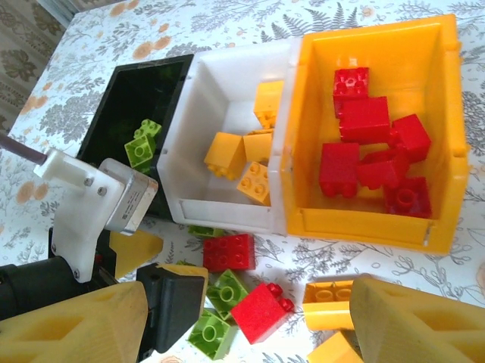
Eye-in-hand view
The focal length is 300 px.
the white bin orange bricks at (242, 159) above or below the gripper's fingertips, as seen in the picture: Above.
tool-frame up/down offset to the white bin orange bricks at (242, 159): Down by 4 cm.
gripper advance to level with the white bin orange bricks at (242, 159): 23 cm.
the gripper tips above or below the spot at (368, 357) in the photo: Above.
